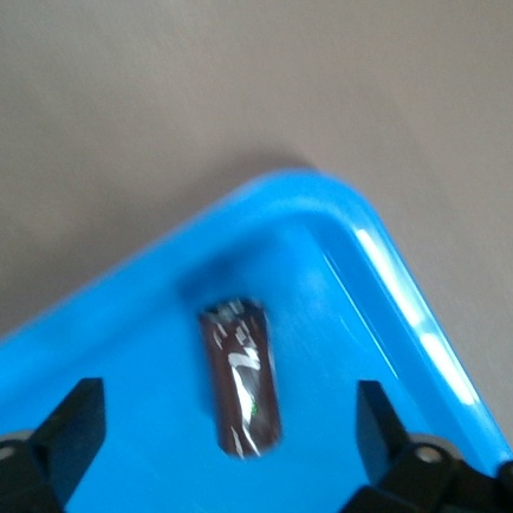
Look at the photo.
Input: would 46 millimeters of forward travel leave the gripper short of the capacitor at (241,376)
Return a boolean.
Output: false
